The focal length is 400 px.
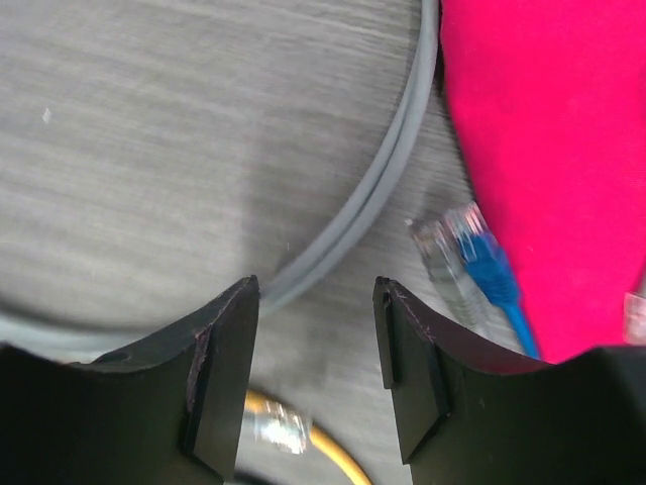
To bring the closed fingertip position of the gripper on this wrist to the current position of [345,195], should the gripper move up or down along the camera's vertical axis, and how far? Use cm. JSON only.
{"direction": "up", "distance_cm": 3.6}

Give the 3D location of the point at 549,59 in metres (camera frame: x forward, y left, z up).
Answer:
(0.130, -0.075, 0.061)

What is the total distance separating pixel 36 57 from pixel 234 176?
92 mm

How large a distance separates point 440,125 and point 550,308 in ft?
0.267

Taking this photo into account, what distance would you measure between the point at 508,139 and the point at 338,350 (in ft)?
0.344

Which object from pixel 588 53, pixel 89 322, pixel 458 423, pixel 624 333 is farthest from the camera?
pixel 89 322

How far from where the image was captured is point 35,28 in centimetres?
15.4

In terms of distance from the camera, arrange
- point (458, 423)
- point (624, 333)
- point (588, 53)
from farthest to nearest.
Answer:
point (624, 333), point (588, 53), point (458, 423)

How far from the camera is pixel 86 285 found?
0.556 feet

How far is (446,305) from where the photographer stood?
16.2 cm

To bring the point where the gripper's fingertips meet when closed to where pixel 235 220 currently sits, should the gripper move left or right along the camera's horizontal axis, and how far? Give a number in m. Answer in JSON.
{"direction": "left", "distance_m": 0.034}

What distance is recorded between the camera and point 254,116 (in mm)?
155

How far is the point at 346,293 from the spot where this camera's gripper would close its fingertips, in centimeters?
1.9

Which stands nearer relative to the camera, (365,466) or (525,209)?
(525,209)

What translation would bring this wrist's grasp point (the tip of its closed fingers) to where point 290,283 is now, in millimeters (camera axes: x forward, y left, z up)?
(15, 11, 1)

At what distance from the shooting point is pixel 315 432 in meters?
0.173

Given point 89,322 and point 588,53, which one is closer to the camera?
point 588,53

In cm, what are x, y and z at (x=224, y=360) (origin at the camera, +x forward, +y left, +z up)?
(10.2, 2.6, -3.1)

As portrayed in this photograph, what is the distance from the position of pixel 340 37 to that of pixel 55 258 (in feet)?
0.491

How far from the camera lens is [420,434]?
0.289ft

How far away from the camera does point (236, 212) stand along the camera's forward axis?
161 mm

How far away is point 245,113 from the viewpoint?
155 millimetres

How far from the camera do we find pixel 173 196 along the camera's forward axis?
0.162 metres

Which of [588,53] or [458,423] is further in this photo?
[588,53]

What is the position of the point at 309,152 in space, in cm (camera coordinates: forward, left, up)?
(15.6, 0.6, 3.5)

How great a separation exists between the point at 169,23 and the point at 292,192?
0.263ft

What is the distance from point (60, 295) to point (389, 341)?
0.143m
